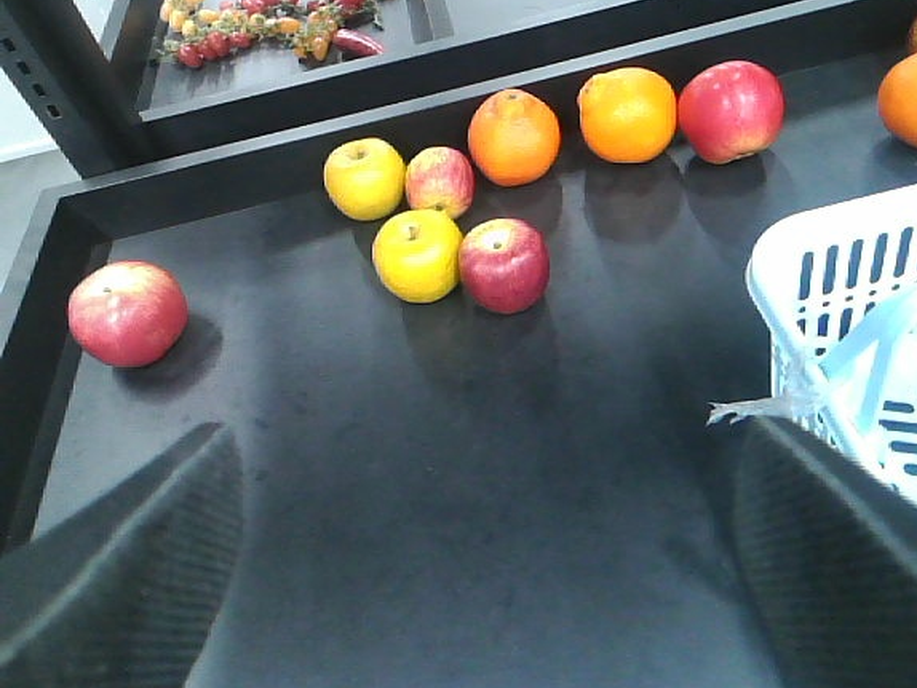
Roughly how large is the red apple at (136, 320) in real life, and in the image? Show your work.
Actual size ≈ 8.9 cm
Opposite edges: (90, 275), (166, 350)
Size in the image = √((166 - 90)² + (350 - 275)²) = 107 px
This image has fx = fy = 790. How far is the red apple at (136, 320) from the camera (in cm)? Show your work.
Distance = focal length × actual size / size in the image = 790 × 8.9 / 107 = 65.7 cm
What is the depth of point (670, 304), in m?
0.654
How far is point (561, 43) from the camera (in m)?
0.890
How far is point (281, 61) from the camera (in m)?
1.049
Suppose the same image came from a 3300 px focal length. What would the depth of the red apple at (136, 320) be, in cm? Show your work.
Distance = focal length × actual size / size in the image = 3300 × 8.9 / 107 = 274.5 cm
